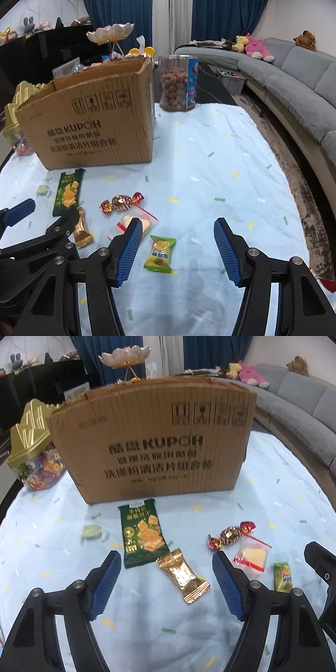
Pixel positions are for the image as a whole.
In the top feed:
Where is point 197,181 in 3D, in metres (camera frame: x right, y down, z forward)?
(0.044, 0.021, 0.235)

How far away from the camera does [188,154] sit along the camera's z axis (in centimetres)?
27.7

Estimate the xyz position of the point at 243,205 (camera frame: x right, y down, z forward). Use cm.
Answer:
(10.4, 5.2, 20.0)

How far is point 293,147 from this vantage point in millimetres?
888

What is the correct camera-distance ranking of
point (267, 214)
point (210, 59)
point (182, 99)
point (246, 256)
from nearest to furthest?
point (246, 256), point (267, 214), point (182, 99), point (210, 59)

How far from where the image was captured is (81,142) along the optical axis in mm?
223

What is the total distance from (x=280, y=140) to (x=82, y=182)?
120.6 centimetres

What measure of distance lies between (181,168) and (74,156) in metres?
0.187

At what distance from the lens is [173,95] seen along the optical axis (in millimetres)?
355

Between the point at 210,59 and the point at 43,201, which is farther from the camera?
the point at 210,59

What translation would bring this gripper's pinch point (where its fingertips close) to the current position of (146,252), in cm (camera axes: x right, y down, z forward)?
(-3.6, 5.4, 4.2)

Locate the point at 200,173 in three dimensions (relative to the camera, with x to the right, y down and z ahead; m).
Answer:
(0.050, 0.008, 0.245)

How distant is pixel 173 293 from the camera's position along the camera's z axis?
0.133 m

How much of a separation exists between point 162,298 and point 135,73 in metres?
0.252

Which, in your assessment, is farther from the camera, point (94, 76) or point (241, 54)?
point (241, 54)

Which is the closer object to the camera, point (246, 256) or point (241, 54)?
point (246, 256)

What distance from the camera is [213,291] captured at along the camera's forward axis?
0.130 meters

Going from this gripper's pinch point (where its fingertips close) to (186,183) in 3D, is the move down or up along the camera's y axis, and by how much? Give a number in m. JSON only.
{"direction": "up", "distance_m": 0.021}

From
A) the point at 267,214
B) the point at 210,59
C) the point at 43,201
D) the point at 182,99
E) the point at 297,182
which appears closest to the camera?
the point at 267,214

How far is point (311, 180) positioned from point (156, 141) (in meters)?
0.959

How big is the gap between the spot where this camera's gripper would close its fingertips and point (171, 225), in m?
0.070

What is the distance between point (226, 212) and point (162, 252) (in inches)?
3.88

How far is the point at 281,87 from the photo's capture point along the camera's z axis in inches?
28.58

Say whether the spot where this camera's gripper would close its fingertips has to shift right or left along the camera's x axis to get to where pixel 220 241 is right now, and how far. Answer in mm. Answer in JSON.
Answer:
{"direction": "right", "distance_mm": 27}

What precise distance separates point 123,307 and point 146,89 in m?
0.269

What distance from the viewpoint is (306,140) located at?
0.604 metres

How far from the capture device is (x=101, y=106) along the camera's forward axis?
0.593 feet
